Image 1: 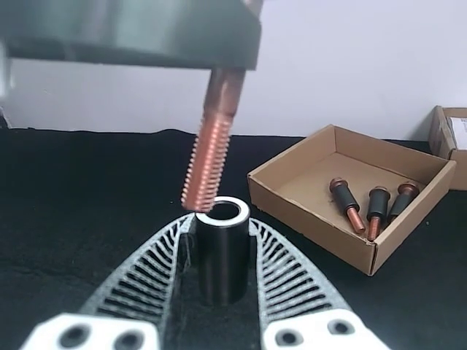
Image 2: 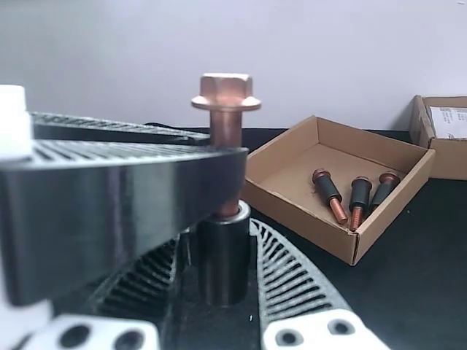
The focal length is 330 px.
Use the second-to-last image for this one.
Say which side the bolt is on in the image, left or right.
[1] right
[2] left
[1]
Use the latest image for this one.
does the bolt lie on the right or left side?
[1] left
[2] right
[2]
